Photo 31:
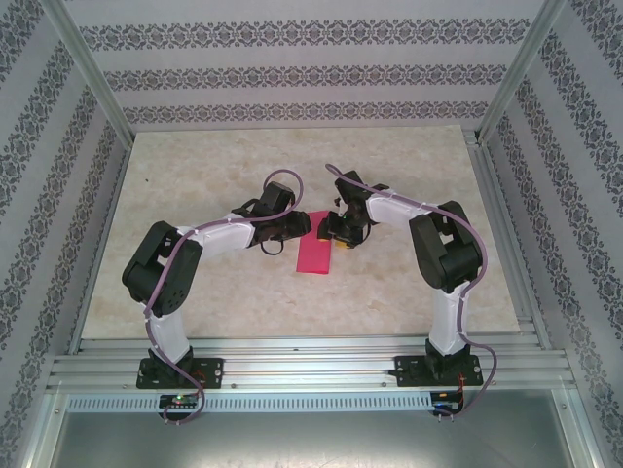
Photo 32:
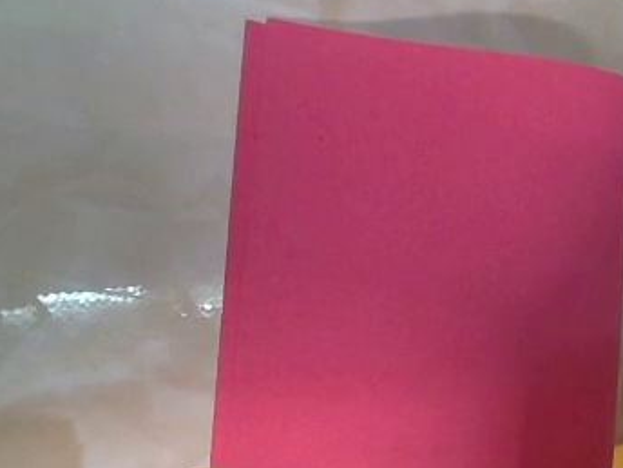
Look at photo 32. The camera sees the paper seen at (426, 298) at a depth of 13 cm.
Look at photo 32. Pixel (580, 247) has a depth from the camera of 13 cm.
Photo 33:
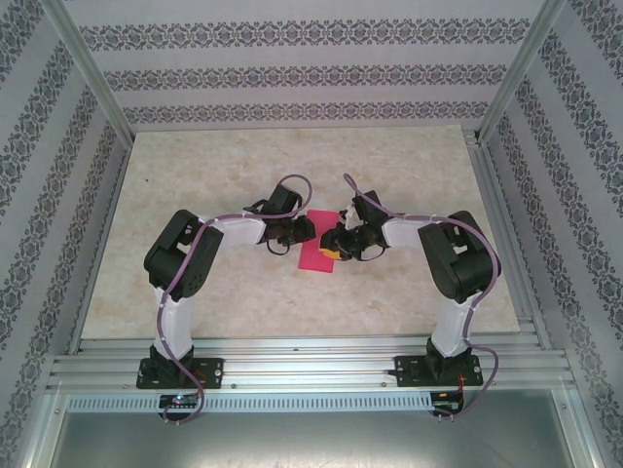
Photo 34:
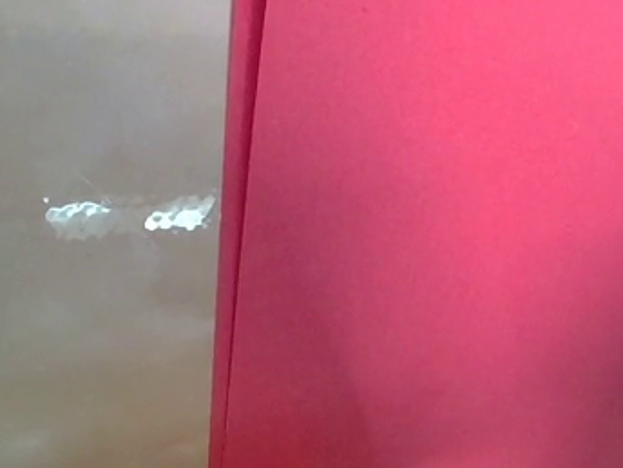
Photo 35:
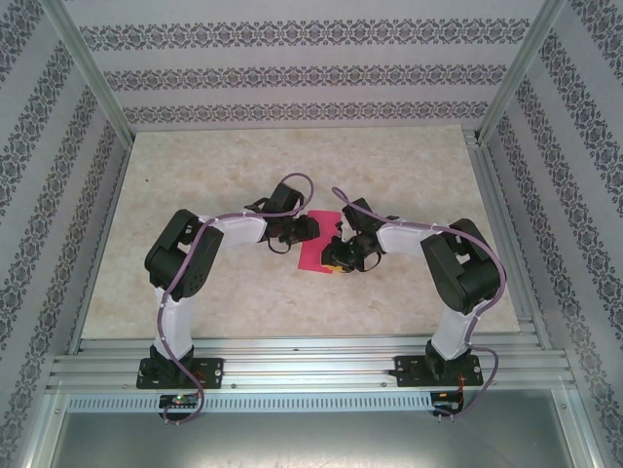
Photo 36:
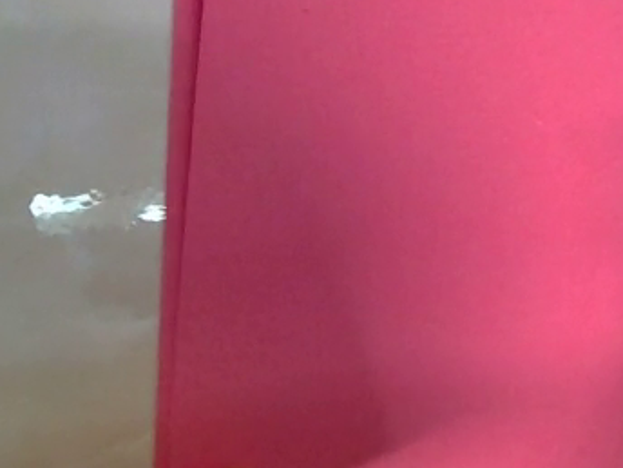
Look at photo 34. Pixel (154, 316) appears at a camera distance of 8 cm.
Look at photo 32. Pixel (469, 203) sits 13 cm from the camera.
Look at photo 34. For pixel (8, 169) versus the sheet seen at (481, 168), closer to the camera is pixel (8, 169).
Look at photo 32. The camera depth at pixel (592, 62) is 18 cm.
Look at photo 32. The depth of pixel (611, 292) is 13 cm.
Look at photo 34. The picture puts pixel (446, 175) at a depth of 10 cm.
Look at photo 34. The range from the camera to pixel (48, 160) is 8 cm.
